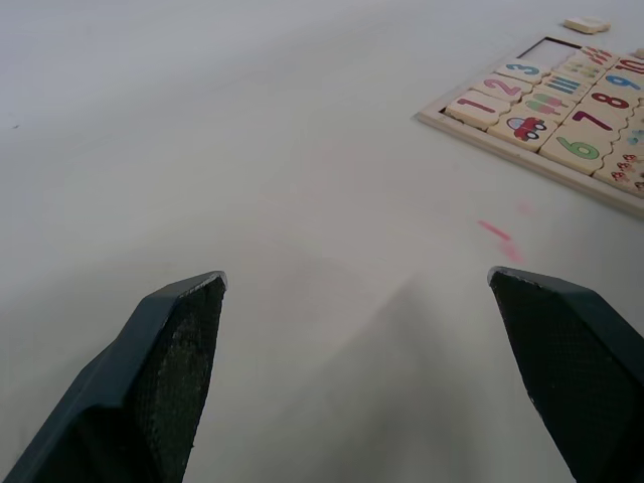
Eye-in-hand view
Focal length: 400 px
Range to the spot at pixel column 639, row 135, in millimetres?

It's roughly 211 mm from the lens.

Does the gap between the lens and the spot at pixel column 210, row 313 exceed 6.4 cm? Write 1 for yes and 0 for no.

1

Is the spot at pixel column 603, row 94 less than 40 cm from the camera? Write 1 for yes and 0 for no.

1

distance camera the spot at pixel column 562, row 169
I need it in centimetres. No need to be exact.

Its depth is about 19 cm.

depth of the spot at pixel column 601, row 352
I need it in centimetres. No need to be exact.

Looks like 6 cm.

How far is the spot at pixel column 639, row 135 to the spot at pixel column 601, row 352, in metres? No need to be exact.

Estimated: 0.21 m.

